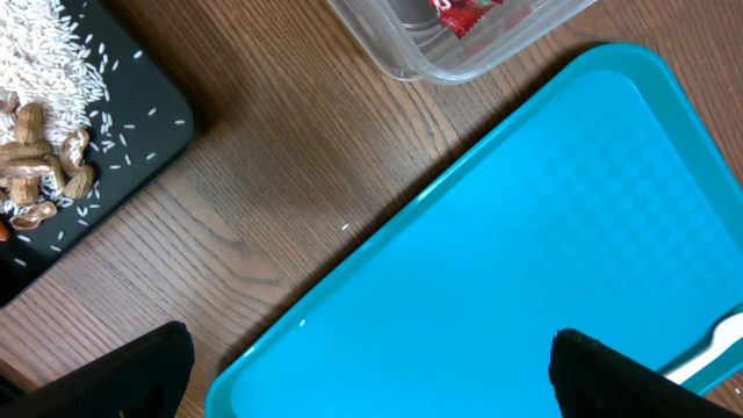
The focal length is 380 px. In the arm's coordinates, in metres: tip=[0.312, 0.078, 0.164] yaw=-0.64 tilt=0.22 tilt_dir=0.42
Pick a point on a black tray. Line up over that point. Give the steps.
Black tray: pixel (143, 91)
Spot straight below the gripper: (344, 194)
Gap right in the image ≈ -0.121 m
Gap up in the image ≈ 0.067 m
Image right, in the arm's axes = (cos(yaw), sin(yaw)) = (cos(-0.64), sin(-0.64)) = (0.802, -0.597)
Image up, in the arm's axes = (-sin(yaw), cos(yaw)) = (0.597, 0.802)
Move = gap right × image right + gap up × image up = -0.121 × (0.802, -0.597) + 0.067 × (0.597, 0.802) = (-0.057, 0.126) m
Target = tip + move = (0.312, 0.078) + (-0.057, 0.126) = (0.255, 0.204) m
Distance to move = √((-0.057)² + 0.126²) = 0.138 m
Lined up already (within 0.02 m)? 0.138 ≥ 0.02, so no
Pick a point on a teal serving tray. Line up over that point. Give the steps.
Teal serving tray: pixel (574, 230)
Spot straight below the gripper: (344, 194)
Gap right in the image ≈ 0.170 m
Gap up in the image ≈ -0.028 m
Image right, in the arm's axes = (cos(yaw), sin(yaw)) = (cos(-0.64), sin(-0.64)) = (0.802, -0.597)
Image up, in the arm's axes = (-sin(yaw), cos(yaw)) = (0.597, 0.802)
Move = gap right × image right + gap up × image up = 0.170 × (0.802, -0.597) + (-0.028) × (0.597, 0.802) = (0.120, -0.124) m
Target = tip + move = (0.312, 0.078) + (0.120, -0.124) = (0.432, -0.046) m
Distance to move = √(0.120² + (-0.124)²) = 0.173 m
Lined up already (within 0.02 m)? 0.173 ≥ 0.02, so no
